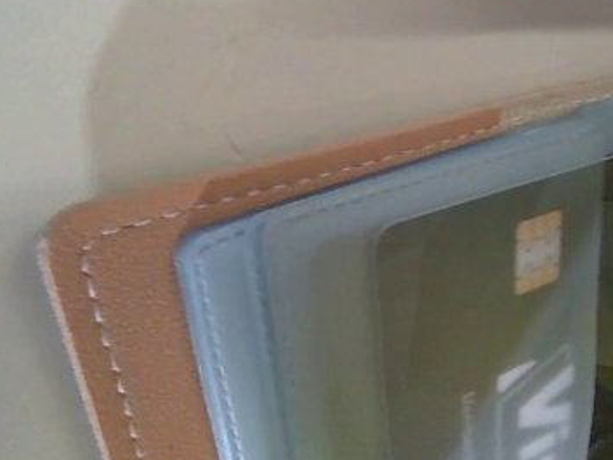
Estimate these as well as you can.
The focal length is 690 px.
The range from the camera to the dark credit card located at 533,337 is 10 cm.
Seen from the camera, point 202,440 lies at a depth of 8 cm.
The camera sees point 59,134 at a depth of 7 cm.
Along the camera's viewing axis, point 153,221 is 7 cm out.
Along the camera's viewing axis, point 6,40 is 7 cm out.
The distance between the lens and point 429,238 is 8 cm.
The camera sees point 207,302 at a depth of 7 cm.
